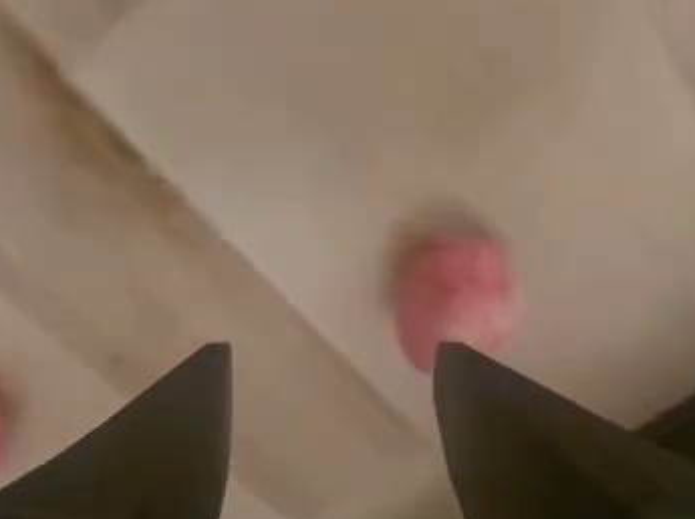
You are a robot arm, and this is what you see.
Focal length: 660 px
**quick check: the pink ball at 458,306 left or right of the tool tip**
right

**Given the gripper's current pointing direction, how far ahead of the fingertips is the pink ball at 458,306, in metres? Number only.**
0.05

